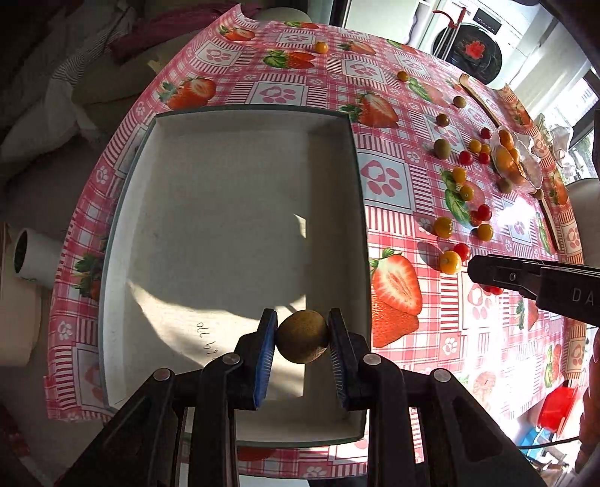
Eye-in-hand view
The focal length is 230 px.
Question: A gripper starting at the camera moves straight at a fixed speed. Which of the brown fruit seen at [303, 335] or the yellow tomato seen at [450, 264] takes more time to reach?
(A) the brown fruit
(B) the yellow tomato
Answer: (B)

Question: Because of the yellow tomato seen at [450, 264], which side of the frame is the risky lane, right or left?
(A) left
(B) right
Answer: (B)

Question: To drag a cursor across this photo from the brown fruit seen at [303, 335] to the yellow tomato seen at [450, 264], which way would you move the mouse, left or right?
(A) left
(B) right
Answer: (B)

